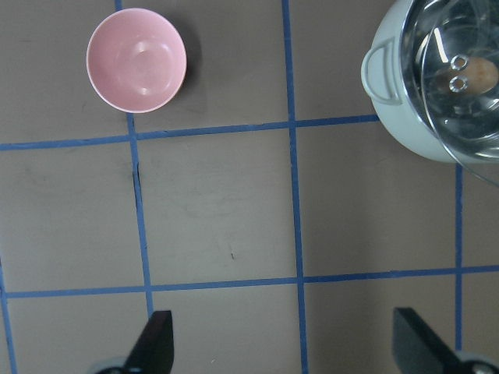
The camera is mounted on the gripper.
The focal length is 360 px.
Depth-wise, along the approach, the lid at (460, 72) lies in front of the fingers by 31.3cm.
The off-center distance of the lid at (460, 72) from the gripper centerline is 25.2cm to the right.
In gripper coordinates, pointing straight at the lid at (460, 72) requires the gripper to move up.
